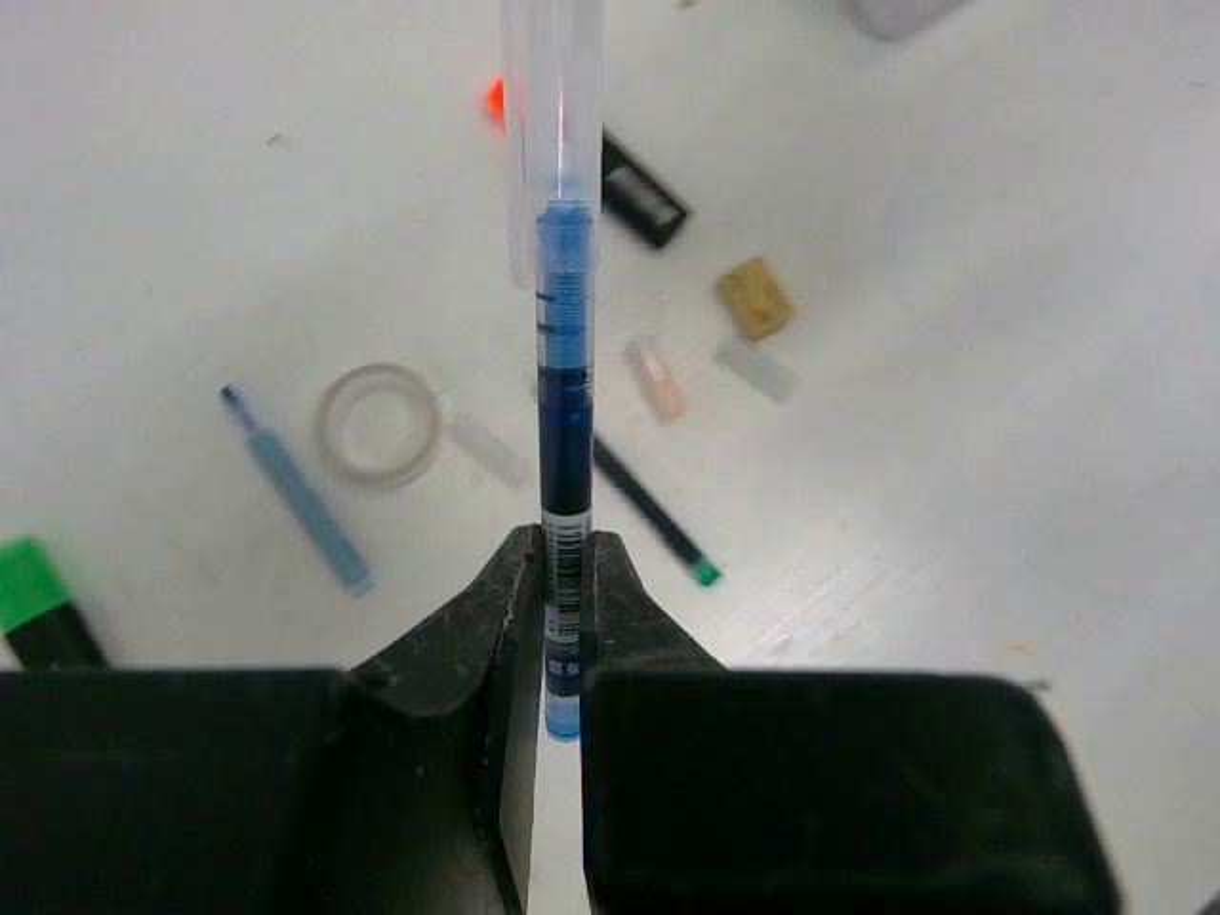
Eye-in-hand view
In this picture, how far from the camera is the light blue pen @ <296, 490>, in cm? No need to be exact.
It's roughly 31 centimeters from the lens.
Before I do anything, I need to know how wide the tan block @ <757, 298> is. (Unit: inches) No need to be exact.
1 inch or so.
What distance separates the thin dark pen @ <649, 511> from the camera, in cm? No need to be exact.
It's 33 centimeters away.
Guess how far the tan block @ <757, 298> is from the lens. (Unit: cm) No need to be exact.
The tan block @ <757, 298> sits about 34 centimeters away.
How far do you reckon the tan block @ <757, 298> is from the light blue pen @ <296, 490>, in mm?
Around 217 millimeters.
